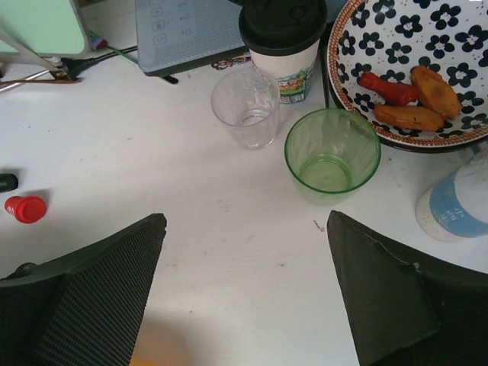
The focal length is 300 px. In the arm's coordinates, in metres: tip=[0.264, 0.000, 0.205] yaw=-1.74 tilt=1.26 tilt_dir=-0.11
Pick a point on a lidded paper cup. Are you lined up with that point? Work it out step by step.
Lidded paper cup: pixel (284, 30)
Spot straight below the gripper: (274, 265)
Gap right in the picture ≈ 0.030 m
Gap up in the picture ≈ 0.195 m
Picture right, in the arm's axes = (cos(yaw), sin(yaw)) = (cos(-1.74), sin(-1.74)) = (-0.168, -0.986)
Picture up, in the arm's axes = (-sin(yaw), cos(yaw)) = (0.986, -0.168)
Move = gap right * picture right + gap up * picture up = 0.030 * (-0.168, -0.986) + 0.195 * (0.986, -0.168) = (0.187, -0.062) m
Goal = tip + move = (0.264, 0.000) + (0.187, -0.062) = (0.451, -0.062) m
Length of the move = sqrt(0.187^2 + (-0.062)^2) = 0.197 m
Lined up (within 0.02 m)? 0.197 >= 0.02, so no
